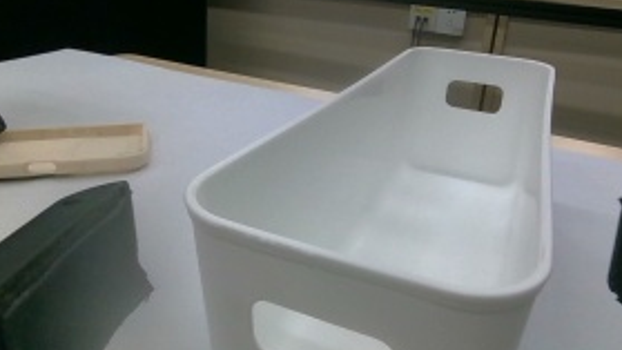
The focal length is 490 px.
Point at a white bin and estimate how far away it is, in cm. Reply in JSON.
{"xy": [371, 221], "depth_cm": 30.5}
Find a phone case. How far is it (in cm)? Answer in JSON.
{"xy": [72, 148], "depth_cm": 39.3}
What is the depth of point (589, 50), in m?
1.39
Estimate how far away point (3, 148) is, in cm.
38.6
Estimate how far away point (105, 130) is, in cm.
41.5
